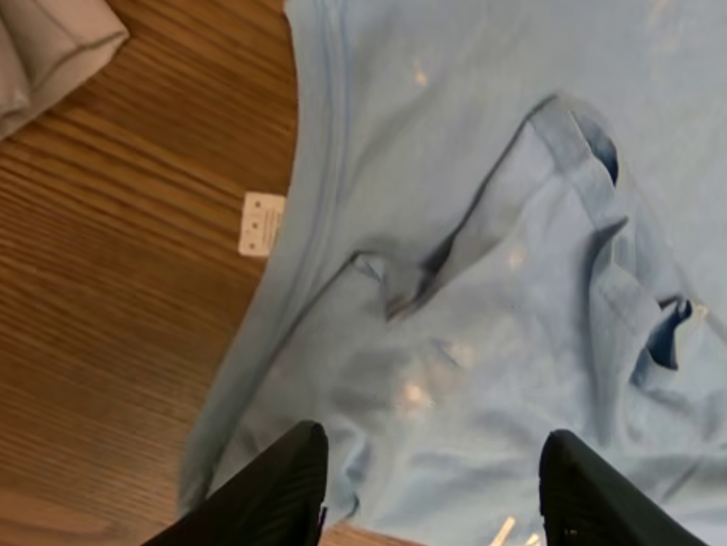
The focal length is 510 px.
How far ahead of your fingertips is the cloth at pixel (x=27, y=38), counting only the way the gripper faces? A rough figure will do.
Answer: The cloth at pixel (x=27, y=38) is 12 centimeters ahead.
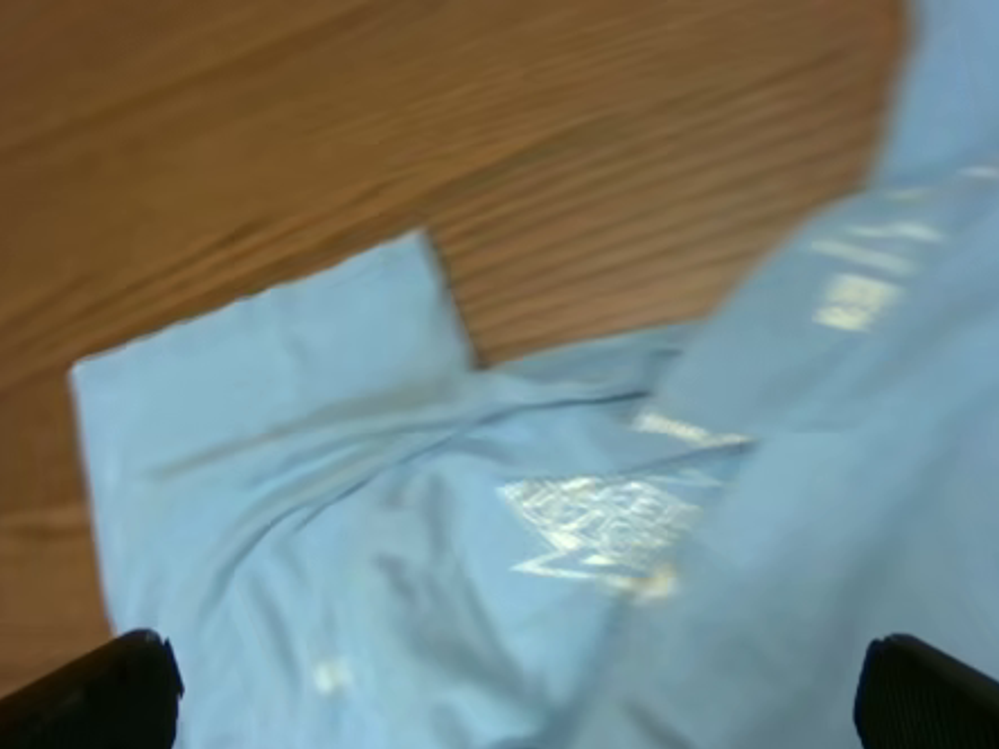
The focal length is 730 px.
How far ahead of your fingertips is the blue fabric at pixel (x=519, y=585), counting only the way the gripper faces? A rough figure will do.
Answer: The blue fabric at pixel (x=519, y=585) is 16 centimeters ahead.
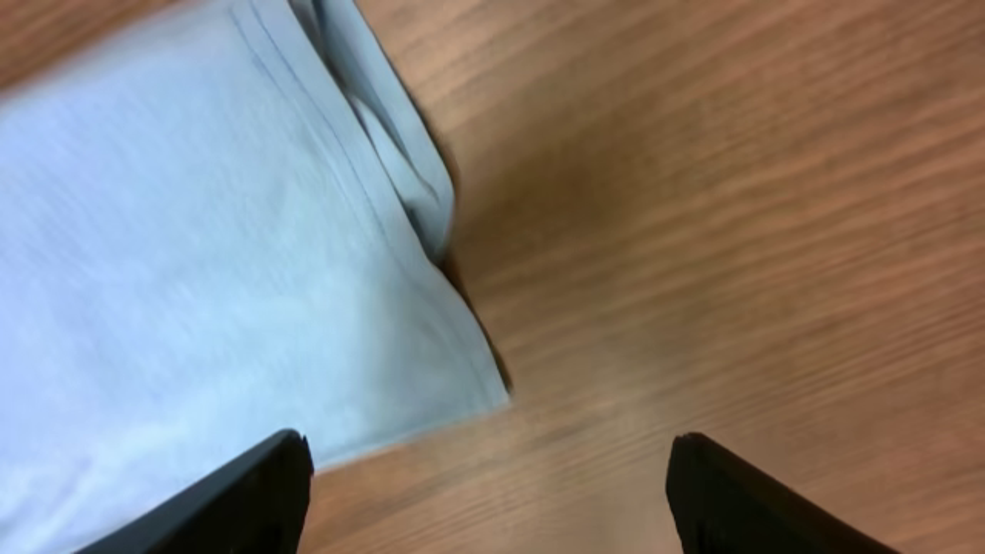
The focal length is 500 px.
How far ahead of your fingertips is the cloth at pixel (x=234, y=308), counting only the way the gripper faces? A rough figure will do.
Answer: The cloth at pixel (x=234, y=308) is 10 centimeters ahead.
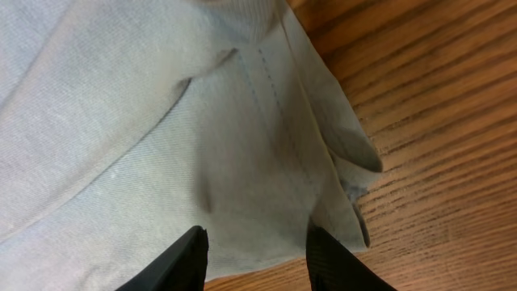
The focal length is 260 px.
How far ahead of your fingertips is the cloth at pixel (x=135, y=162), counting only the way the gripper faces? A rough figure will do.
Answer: The cloth at pixel (x=135, y=162) is 2 centimeters ahead.
